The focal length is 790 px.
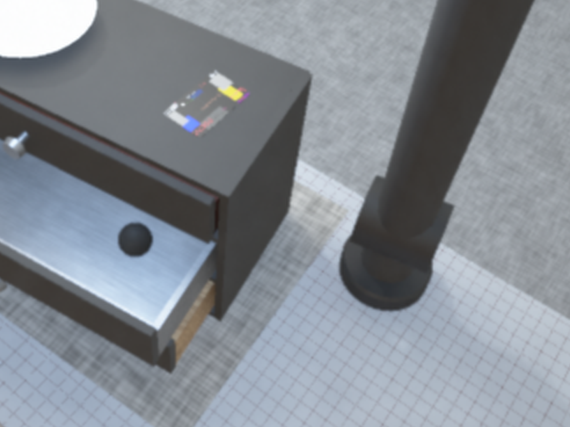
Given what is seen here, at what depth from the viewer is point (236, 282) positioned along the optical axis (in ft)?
3.348

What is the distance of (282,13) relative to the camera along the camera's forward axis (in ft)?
8.167

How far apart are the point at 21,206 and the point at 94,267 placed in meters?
0.133

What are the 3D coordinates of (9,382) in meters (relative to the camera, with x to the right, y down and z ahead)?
(-0.339, 0.208, 0.965)

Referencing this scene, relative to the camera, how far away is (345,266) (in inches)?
41.91

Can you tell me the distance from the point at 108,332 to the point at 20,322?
7.71 inches

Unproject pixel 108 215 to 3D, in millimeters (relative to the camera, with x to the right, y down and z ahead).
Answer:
(-223, 3, 988)

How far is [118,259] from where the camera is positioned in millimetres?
955

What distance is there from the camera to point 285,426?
97.3cm

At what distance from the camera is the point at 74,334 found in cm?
100.7

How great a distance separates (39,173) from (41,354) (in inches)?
9.12

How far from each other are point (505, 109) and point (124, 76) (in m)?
1.677

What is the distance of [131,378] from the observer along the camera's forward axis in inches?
38.72

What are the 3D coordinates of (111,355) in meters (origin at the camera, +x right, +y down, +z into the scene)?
(-0.218, 0.180, 0.997)

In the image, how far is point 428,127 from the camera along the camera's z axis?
751mm

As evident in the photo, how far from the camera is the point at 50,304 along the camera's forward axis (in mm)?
904
